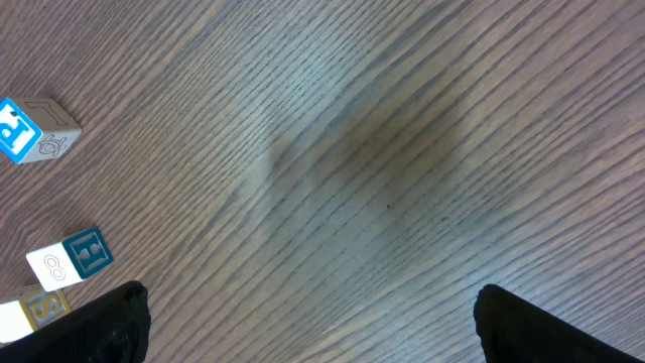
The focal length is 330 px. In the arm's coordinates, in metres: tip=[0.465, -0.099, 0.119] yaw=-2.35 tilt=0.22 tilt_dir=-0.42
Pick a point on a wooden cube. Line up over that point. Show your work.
Wooden cube: at (34, 307)
Spot straight below the gripper: (335, 192)
Error right in the image ≈ -0.221 m
Error up in the image ≈ -0.091 m
Image right, in the arm's axes = (cos(yaw), sin(yaw)) = (cos(-2.35), sin(-2.35)) = (-0.703, -0.711)
Image up, in the arm's axes = (-sin(yaw), cos(yaw)) = (0.711, -0.703)
Move = error right · image right + error up · image up = -0.221 · (-0.703, -0.711) + (-0.091) · (0.711, -0.703) = (0.091, 0.221) m
New position = tip + move = (0.465, -0.099) + (0.091, 0.221) = (0.556, 0.122) m
Distance to move = √(0.091² + 0.221²) = 0.239 m
Lined up already (within 0.02 m)? 0.239 ≥ 0.02, so no
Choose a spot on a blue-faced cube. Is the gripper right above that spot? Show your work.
Blue-faced cube: at (38, 129)
Spot straight below the gripper: (335, 192)
Error right in the image ≈ -0.187 m
Error up in the image ≈ 0.040 m
Image right, in the arm's axes = (cos(yaw), sin(yaw)) = (cos(-2.35), sin(-2.35)) = (-0.703, -0.711)
Image up, in the arm's axes = (-sin(yaw), cos(yaw)) = (0.711, -0.703)
Move = error right · image right + error up · image up = -0.187 · (-0.703, -0.711) + 0.040 · (0.711, -0.703) = (0.160, 0.105) m
New position = tip + move = (0.465, -0.099) + (0.160, 0.105) = (0.625, 0.006) m
Distance to move = √(0.160² + 0.105²) = 0.191 m
Lined up (within 0.02 m)? 0.191 ≥ 0.02, so no
